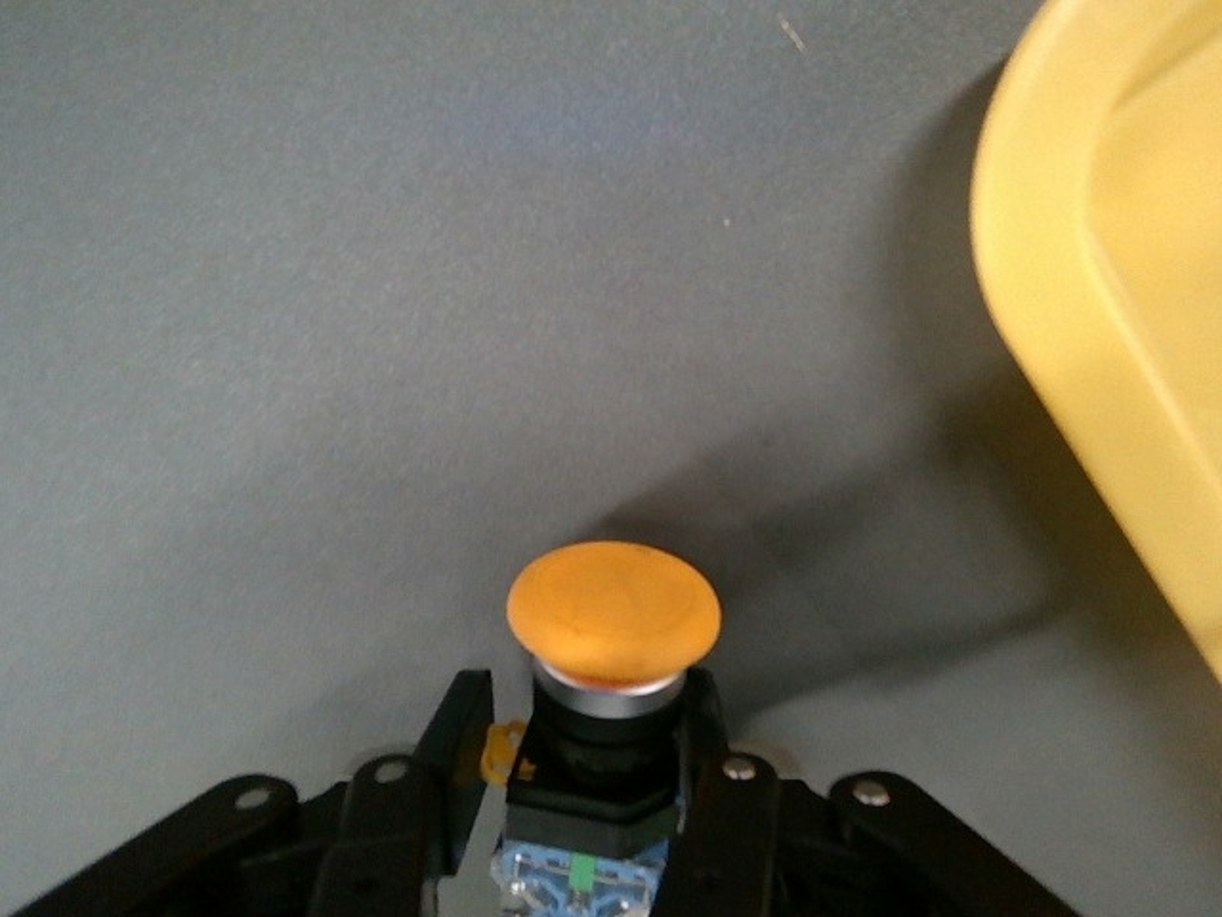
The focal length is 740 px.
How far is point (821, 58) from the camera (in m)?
0.124
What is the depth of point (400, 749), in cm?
18.1
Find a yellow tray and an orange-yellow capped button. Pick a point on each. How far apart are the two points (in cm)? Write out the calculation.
Yellow tray: pixel (1127, 325), depth ~ 10.4 cm
Orange-yellow capped button: pixel (611, 619), depth ~ 12.5 cm
Offset across the image ~ 8.7 cm
Depth offset = 12.5 - 10.4 = 2.1 cm
Total distance = sqrt(offset across the image**2 + depth offset**2) = sqrt(8.7**2 + 2.1**2) = 8.9 cm
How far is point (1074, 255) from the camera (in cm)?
10.2
